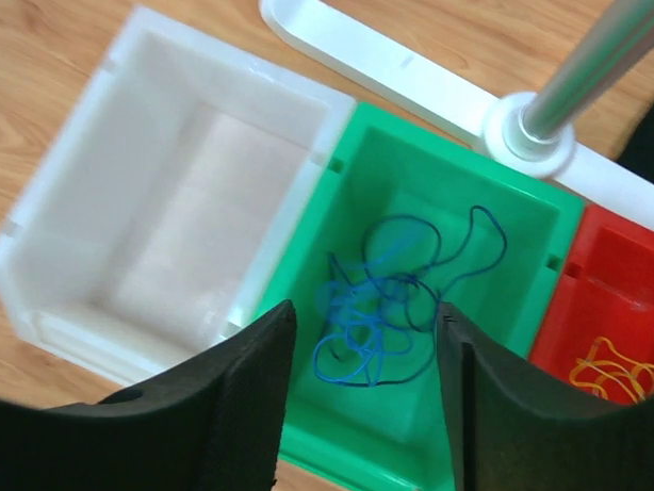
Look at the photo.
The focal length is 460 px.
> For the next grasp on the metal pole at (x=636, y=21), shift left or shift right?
right
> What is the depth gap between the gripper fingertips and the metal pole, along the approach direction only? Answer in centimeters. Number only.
8.5
